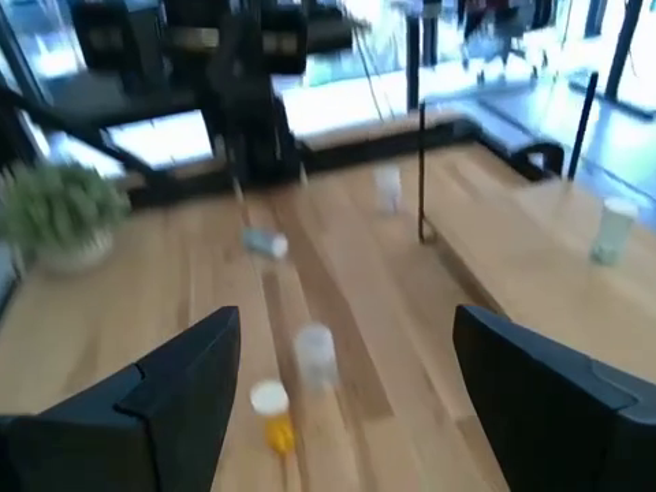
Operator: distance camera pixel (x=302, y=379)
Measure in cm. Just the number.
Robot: 40.8
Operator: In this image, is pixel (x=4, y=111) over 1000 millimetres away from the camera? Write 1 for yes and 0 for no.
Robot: 0
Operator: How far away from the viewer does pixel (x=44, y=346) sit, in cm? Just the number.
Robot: 47.6
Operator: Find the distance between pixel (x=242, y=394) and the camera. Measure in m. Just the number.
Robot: 0.404
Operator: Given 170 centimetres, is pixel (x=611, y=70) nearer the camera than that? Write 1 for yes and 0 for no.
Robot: 0
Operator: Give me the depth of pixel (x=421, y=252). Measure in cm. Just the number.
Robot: 55.0
